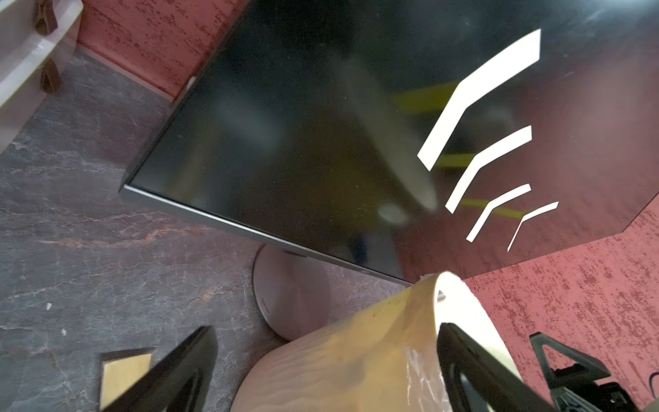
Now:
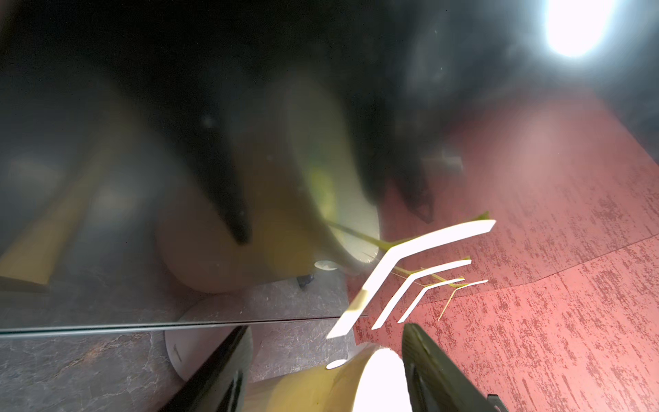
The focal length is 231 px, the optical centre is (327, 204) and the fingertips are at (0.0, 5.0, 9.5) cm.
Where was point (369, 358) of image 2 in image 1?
[436, 278]
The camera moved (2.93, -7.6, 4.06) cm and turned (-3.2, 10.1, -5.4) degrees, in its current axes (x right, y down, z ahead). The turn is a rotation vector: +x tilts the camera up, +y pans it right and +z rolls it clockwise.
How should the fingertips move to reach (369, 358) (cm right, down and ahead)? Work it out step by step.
Match in image 1: (436, 278)
Lens distortion: small
With the camera's turn undone = (436, 278) rotated by (3.2, -10.1, 5.4) degrees = (382, 267)
Disparity in y = 267 - 358 = -91 px
Pixels from centre = 267 - 204 = 63 px
Depth = (focal length * move down - pixels from centre * move ahead) / disparity = (231 * (-7.6) - 63 * 4.06) / (-91) = (-1755.6 - 255.78) / (-91) = -2011.38 / (-91) = 22.1 cm
Right of the camera ~ 4.0 cm
Down from the camera ~ 13.8 cm
From the fingertips = (right, down, depth) - fingertips = (4.0, 13.8, 22.1) - (0.0, 5.0, 9.5) = (4.0, 8.8, 12.6) cm
Between the fingers? no
